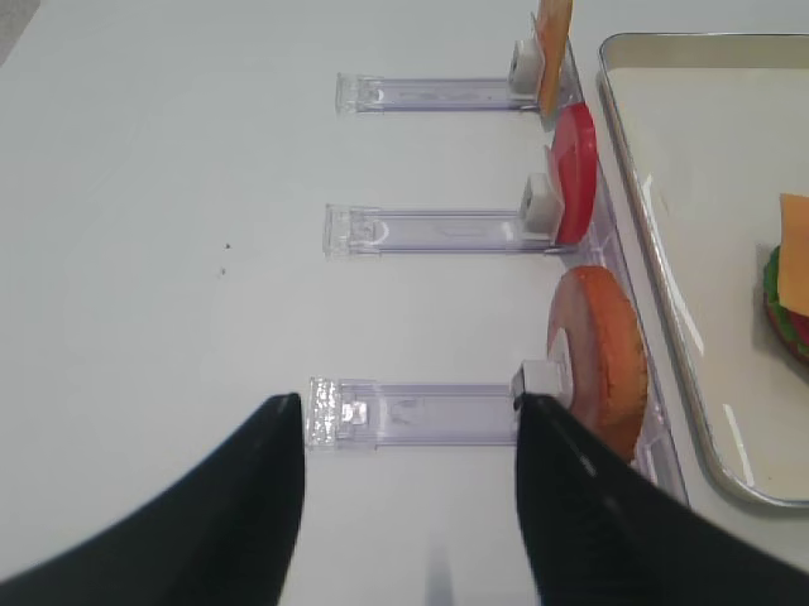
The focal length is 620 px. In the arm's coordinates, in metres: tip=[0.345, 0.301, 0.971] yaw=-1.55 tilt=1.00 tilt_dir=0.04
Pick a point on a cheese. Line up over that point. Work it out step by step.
Cheese: pixel (790, 280)
Going straight down, the gripper lands at: (421, 596)
Offset right in the picture ≈ 0.198 m
Offset up in the picture ≈ 0.140 m
Picture right, in the arm's axes = (cos(yaw), sin(yaw)) = (cos(-1.55), sin(-1.55)) = (0.021, -1.000)
Picture up, in the arm's axes = (-sin(yaw), cos(yaw)) = (1.000, 0.021)
Move = offset right × picture right + offset up × picture up = 0.198 × (0.021, -1.000) + 0.140 × (1.000, 0.021) = (0.144, -0.195) m
Goal = tip + move = (0.345, 0.301) + (0.144, -0.195) = (0.489, 0.106) m
Distance to move = √(0.144² + (-0.195)²) = 0.242 m
Lined up already (within 0.02 m)? 0.242 ≥ 0.02, so no
